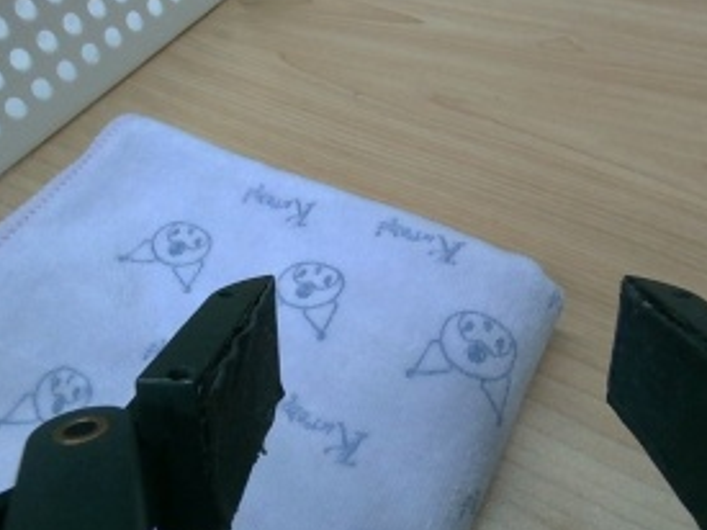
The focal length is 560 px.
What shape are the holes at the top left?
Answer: The holes are round.
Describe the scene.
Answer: A folded white cloth printed with simple cartoon faces and writing lies on a light wood-grain surface. Part of a pale container with holes in it shows at the top left. Dark gripper fingers reach in from the left and right sides.
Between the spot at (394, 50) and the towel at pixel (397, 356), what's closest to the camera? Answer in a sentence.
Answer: The towel at pixel (397, 356) is closest.
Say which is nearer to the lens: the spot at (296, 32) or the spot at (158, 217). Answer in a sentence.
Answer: The spot at (158, 217) is in front.
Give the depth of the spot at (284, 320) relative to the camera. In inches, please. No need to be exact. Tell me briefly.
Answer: About 6 inches.
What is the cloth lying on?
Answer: The cloth is lying on a light wood-grain surface.
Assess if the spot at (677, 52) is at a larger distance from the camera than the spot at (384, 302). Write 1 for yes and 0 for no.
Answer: 1
